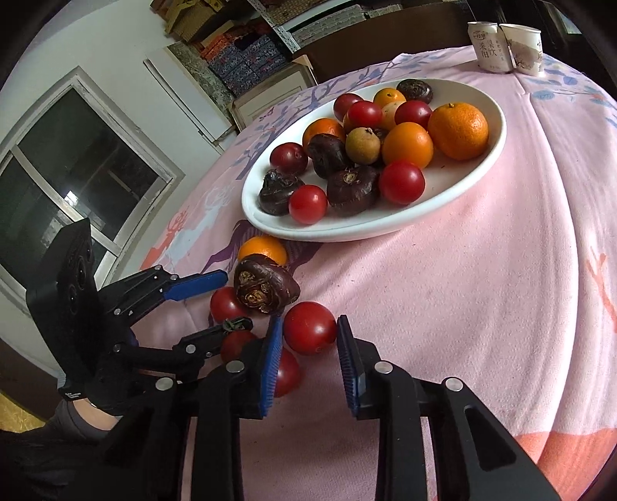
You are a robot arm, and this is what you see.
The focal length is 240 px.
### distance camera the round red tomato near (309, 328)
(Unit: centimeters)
Roughly 11.3cm from the viewpoint.

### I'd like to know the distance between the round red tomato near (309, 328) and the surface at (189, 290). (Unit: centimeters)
Roughly 13.2cm in a straight line.

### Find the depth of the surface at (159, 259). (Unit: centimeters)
It's about 37.2cm away.

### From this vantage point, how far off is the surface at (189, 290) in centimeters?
Looks like 19.0cm.

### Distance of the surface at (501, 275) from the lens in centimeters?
It's about 9.3cm away.

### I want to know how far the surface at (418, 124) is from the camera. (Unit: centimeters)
I'd estimate 13.2cm.

